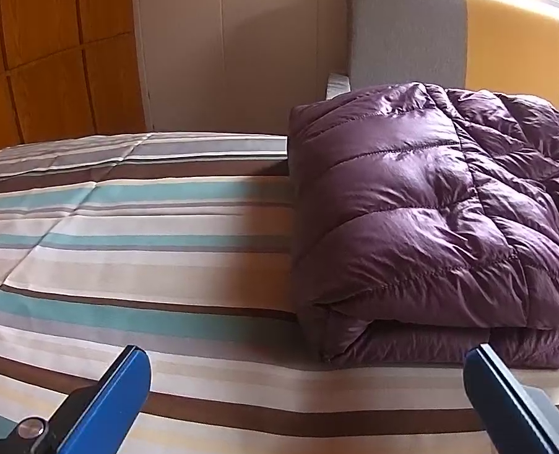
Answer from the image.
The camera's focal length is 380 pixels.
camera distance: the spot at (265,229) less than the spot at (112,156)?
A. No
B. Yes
B. Yes
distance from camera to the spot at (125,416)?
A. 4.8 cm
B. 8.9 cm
B. 8.9 cm
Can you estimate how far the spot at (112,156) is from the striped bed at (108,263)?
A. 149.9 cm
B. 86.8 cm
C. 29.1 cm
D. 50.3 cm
C. 29.1 cm
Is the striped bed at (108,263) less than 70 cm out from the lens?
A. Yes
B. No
A. Yes
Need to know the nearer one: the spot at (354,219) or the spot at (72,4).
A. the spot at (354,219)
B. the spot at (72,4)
A. the spot at (354,219)
